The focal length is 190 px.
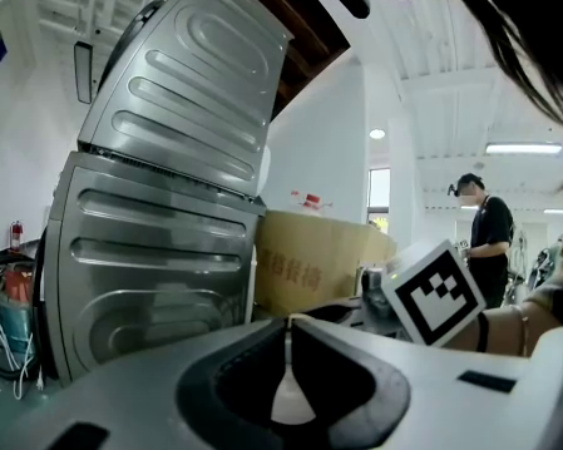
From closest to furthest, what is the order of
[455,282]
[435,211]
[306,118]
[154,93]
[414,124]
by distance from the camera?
[455,282]
[154,93]
[306,118]
[414,124]
[435,211]

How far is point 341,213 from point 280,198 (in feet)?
1.857

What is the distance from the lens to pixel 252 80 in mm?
531

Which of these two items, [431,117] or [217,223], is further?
[431,117]

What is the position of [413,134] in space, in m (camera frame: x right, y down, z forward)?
(1.993, -1.388, 2.355)

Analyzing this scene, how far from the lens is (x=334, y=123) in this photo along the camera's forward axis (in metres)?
1.359

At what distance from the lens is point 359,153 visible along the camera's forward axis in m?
1.199

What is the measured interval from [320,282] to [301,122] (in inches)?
57.72

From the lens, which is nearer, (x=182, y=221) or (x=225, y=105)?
(x=182, y=221)

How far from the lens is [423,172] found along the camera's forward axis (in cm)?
321.3

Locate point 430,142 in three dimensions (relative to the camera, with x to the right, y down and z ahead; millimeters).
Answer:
(2383, -1344, 2401)

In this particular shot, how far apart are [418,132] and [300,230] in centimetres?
287.5

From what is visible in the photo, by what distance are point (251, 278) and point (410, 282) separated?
51.6cm

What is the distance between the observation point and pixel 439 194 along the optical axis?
12.964 ft

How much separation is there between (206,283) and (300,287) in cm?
35.6

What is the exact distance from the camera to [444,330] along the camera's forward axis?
9.3cm

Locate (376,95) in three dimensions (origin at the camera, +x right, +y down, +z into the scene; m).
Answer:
(0.974, -1.345, 1.600)

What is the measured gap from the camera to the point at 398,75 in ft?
4.326

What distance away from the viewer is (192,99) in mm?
404

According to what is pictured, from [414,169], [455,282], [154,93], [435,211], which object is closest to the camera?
[455,282]

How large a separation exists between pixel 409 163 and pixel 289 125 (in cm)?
132.0

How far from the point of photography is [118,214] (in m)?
0.316

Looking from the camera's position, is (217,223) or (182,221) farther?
(217,223)
